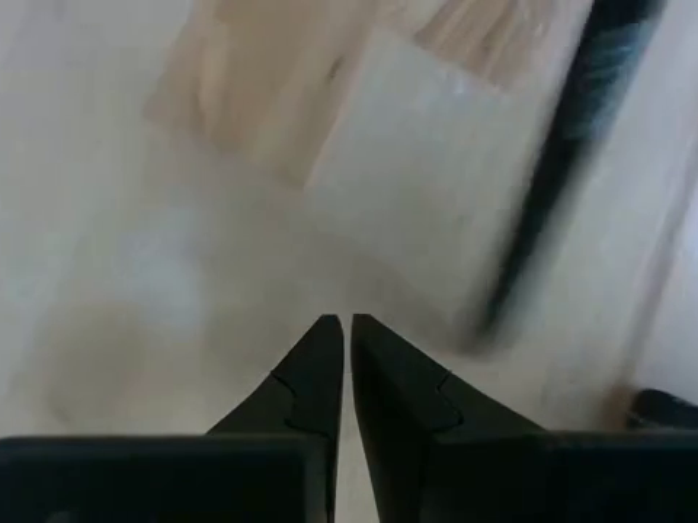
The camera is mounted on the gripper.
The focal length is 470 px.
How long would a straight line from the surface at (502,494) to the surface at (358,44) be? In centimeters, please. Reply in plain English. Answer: The direct distance between the surface at (502,494) and the surface at (358,44) works out to 11.0 cm.
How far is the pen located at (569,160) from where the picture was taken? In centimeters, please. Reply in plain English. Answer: The depth of the pen located at (569,160) is 13.3 cm.
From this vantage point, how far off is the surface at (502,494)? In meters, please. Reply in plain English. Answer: In this image, the depth of the surface at (502,494) is roughly 0.042 m.
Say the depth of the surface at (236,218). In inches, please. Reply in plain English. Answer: From the lens, the surface at (236,218) is about 4.5 in away.
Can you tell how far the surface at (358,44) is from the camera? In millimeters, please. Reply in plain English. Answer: Seen from the camera, the surface at (358,44) lies at a depth of 121 mm.
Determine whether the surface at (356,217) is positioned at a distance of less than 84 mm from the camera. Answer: nope
